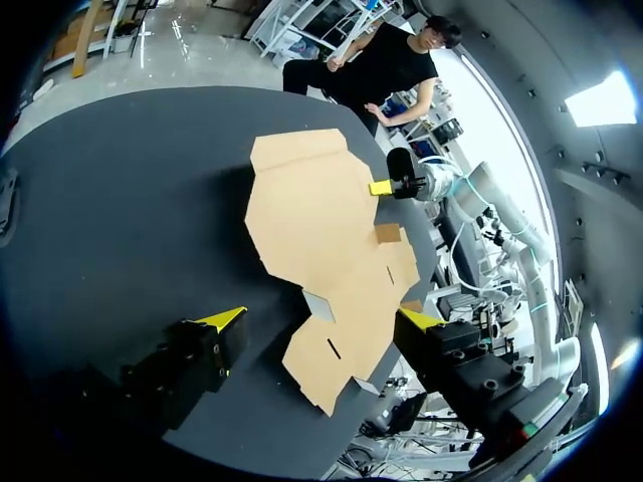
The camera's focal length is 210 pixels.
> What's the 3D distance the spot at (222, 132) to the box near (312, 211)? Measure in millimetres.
210 mm
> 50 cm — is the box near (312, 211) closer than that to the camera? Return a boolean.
True
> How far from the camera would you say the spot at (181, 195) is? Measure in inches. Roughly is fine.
9 in
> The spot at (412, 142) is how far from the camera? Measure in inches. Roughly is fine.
150 in
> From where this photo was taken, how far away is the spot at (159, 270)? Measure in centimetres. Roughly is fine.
17 cm
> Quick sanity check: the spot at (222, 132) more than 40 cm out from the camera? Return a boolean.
False
